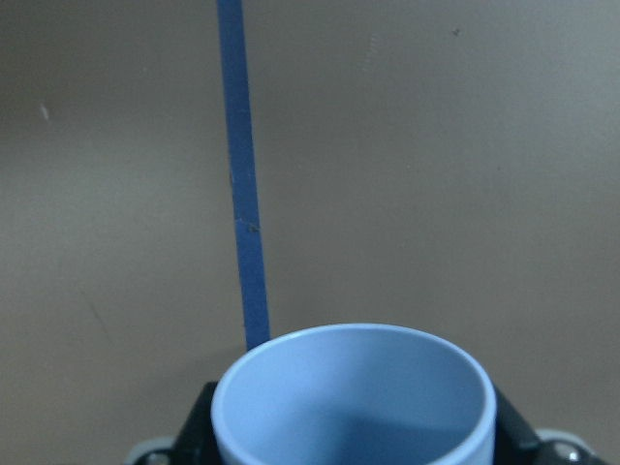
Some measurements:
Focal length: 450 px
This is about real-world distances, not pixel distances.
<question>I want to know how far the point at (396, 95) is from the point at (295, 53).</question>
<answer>4.5cm.</answer>
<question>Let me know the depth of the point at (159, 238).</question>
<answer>18.1cm.</answer>
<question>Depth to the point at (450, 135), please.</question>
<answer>19.0cm.</answer>
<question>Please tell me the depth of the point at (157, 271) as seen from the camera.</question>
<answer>18.1cm.</answer>
